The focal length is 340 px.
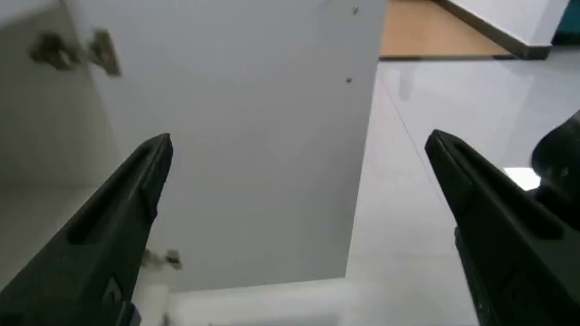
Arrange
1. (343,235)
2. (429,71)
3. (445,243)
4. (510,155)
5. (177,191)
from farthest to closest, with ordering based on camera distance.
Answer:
(429,71) > (510,155) > (445,243) > (343,235) > (177,191)

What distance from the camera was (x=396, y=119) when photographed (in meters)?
1.45

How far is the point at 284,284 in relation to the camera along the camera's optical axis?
850 millimetres

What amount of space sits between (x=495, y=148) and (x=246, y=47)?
119.5 cm

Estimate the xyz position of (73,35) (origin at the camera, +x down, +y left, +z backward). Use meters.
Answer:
(-0.164, 0.279, -0.419)

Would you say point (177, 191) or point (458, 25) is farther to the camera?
point (458, 25)

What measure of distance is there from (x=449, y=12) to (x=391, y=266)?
106.46 inches

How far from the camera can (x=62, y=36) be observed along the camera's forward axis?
418 mm

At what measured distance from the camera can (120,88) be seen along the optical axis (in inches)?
18.38

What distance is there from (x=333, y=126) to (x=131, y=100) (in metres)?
0.32

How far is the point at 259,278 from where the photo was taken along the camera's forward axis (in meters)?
0.76

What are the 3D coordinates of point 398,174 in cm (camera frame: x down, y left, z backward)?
(3.9, -37.5, -118.3)

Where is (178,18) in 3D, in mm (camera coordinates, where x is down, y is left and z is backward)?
(-187, 145, -430)

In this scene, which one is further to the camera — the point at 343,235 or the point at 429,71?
the point at 429,71

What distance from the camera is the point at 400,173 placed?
1188 mm

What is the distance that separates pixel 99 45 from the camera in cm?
43.0

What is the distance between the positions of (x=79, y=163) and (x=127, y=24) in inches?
9.83

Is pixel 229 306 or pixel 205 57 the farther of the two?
pixel 229 306

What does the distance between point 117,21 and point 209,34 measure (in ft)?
0.38

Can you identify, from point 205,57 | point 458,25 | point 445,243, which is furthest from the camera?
point 458,25

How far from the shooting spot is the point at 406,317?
79.5 cm

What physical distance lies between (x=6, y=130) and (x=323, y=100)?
488mm

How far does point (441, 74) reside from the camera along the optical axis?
6.041 ft
